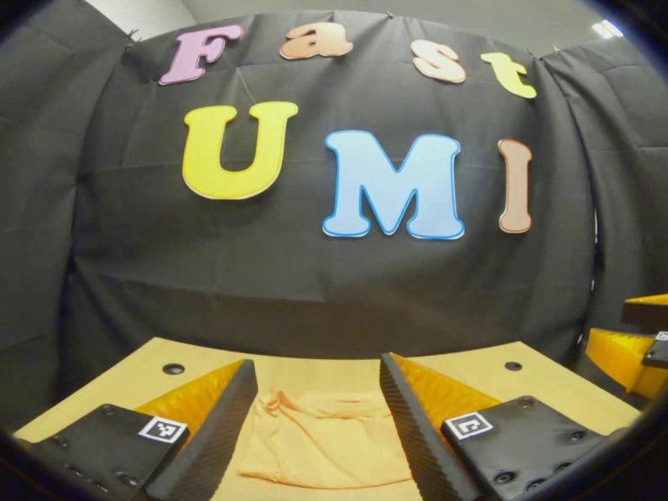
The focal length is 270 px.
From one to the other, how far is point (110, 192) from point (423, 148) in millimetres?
977

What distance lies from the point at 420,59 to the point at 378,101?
1.041 ft

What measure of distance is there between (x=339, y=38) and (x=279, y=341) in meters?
1.169

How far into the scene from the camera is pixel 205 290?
67.5 cm

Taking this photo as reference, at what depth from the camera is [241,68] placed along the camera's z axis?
2.137 feet

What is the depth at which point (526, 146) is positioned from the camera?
68.7 cm

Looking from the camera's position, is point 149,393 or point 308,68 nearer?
point 149,393

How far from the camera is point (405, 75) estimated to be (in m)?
0.686

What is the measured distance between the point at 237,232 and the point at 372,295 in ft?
1.318

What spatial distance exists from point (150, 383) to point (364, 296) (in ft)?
1.896

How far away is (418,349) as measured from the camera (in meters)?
0.691

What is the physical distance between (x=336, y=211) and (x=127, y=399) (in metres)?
0.706

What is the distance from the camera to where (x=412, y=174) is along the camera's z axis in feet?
2.229

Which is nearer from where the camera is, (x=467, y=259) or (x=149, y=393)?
(x=149, y=393)

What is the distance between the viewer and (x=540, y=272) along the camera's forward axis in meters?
0.702

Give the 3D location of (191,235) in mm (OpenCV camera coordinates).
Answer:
(-396, -45, 673)

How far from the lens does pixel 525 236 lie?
2.273 ft

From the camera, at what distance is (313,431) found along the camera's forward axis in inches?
14.19

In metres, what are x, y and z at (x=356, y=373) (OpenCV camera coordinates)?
(0.059, 0.344, 0.600)

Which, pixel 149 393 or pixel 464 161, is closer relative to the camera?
pixel 149 393

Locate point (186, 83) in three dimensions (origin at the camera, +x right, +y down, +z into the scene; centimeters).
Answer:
(-49.0, -64.3, 63.9)
